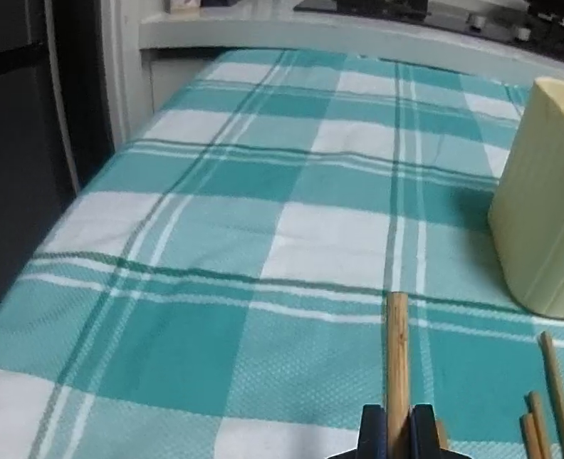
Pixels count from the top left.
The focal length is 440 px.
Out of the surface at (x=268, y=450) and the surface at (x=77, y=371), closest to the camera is the surface at (x=268, y=450).
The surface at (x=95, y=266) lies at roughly 27.9 cm from the camera.
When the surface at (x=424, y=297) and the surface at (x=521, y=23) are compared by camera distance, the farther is the surface at (x=521, y=23).
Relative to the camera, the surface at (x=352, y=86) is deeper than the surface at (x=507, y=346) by 32.2 cm.
